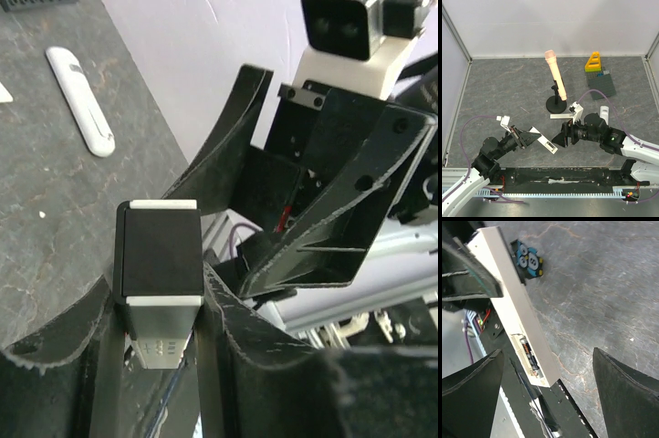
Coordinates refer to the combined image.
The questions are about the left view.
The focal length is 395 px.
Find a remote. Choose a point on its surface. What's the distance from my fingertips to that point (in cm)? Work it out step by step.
Where the fingertips would meet: pixel (160, 271), depth ≈ 14.9 cm
Remote: pixel (82, 102), depth ≈ 46.6 cm
Ahead = object depth - fingertip depth = 46.6 - 14.9 = 31.7 cm
Right of the fingertips ≈ -9.8 cm
Down from the fingertips ≈ -15.8 cm
Distance = √(ahead² + right² + down²) = √(31.7² + (-9.8)² + (-15.8)²) = 36.8 cm
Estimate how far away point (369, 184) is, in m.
0.196
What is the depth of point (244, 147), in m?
0.262
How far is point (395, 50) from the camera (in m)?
0.218
